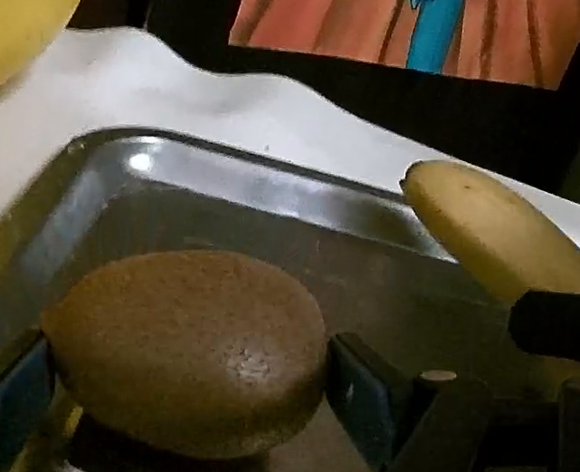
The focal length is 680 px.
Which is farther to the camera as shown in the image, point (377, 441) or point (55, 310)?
point (55, 310)

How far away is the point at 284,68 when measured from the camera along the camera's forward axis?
72.9 centimetres

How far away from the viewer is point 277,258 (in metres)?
0.245

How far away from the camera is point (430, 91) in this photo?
0.857 metres

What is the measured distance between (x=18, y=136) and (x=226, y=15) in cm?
43.7

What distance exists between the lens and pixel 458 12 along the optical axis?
79.4cm

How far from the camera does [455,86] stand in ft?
2.876

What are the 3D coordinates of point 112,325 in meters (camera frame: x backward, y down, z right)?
(-0.138, 0.019, -0.037)

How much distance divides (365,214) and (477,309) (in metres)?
0.060

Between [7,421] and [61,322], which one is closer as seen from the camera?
[7,421]

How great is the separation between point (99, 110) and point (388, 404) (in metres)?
0.227

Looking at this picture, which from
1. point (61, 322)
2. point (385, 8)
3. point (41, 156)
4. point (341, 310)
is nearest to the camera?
point (61, 322)

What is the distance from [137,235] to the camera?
231 millimetres

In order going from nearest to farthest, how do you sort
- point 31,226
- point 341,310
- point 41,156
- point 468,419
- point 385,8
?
point 468,419 < point 31,226 < point 341,310 < point 41,156 < point 385,8

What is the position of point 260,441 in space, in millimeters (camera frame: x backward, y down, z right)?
(-139, 44, -5)

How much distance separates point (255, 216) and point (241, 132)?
69mm

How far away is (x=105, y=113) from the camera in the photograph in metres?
0.295

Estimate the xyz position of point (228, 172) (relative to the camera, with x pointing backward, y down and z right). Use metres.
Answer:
(-0.268, -0.025, -0.025)

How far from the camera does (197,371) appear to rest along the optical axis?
0.438 ft

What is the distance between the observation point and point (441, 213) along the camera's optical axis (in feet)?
0.716

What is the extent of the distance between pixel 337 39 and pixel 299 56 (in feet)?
0.166

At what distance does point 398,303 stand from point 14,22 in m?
0.169

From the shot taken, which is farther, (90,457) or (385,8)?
(385,8)
